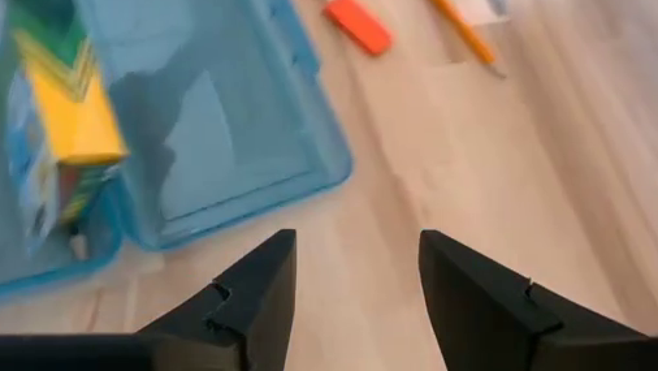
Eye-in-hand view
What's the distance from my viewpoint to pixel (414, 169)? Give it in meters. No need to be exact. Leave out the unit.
0.26

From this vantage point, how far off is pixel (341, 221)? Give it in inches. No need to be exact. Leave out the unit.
10

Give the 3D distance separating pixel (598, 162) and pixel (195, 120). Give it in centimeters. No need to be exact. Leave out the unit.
27

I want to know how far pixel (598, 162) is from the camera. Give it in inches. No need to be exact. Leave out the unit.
12

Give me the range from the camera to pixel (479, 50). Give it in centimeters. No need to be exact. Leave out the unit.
30

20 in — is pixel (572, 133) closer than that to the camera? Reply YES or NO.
YES

